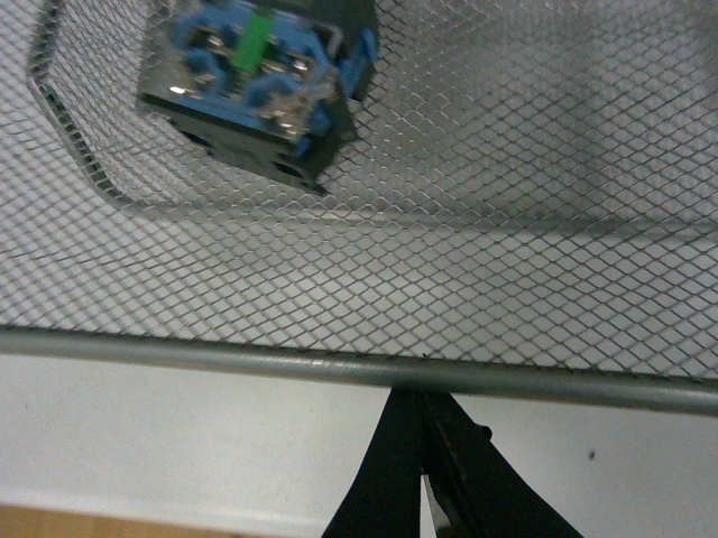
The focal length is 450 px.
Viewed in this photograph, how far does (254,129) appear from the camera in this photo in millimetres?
91

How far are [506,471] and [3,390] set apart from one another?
0.220 metres

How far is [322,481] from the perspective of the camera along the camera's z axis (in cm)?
16.8

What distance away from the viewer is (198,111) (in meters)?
0.091

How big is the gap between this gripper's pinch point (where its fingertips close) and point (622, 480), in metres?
0.113

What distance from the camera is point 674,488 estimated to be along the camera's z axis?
0.153m

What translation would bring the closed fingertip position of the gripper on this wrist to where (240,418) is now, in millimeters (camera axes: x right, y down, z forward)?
(-55, 35, 76)

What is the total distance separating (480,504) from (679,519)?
0.453 feet

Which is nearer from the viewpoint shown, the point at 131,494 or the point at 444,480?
the point at 444,480

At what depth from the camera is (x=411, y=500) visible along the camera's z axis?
0.207ft

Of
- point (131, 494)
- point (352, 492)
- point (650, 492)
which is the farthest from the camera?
point (131, 494)

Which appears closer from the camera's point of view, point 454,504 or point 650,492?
point 454,504

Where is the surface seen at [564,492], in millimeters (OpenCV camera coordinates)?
(73, 78, 158)

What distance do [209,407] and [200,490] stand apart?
3.2 cm

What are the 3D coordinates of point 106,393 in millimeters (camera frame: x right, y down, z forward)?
(-107, 51, 187)

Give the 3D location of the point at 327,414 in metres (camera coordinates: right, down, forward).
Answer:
(-0.012, 0.054, 0.171)

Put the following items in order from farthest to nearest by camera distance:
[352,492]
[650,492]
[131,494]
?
[131,494], [650,492], [352,492]

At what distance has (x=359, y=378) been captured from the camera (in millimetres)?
86

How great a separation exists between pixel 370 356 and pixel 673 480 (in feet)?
0.453

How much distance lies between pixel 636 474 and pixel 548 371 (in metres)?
0.110

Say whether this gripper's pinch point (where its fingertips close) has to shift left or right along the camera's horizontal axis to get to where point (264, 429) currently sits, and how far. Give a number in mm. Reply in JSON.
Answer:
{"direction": "left", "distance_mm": 45}

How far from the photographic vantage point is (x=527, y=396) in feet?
0.273

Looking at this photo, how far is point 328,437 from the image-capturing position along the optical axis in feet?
0.558

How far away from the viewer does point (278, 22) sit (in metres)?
0.090

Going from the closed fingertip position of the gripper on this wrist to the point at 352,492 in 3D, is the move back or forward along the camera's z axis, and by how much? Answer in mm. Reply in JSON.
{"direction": "back", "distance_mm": 35}

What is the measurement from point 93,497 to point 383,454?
0.557 ft

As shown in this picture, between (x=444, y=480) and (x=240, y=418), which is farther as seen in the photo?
(x=240, y=418)
